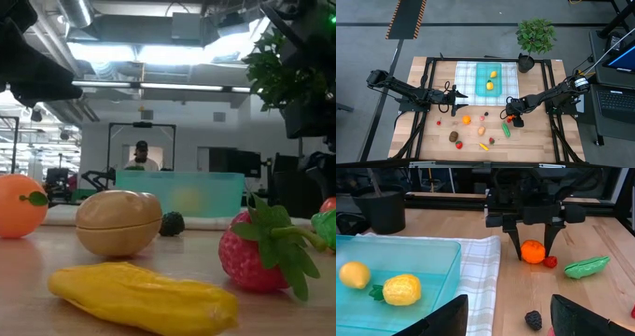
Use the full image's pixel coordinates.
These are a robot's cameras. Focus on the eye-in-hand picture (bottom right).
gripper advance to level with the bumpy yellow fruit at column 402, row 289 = 16.0 cm
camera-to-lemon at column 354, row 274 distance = 31.7 cm
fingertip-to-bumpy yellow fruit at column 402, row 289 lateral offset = left 13.9 cm
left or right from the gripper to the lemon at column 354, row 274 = left
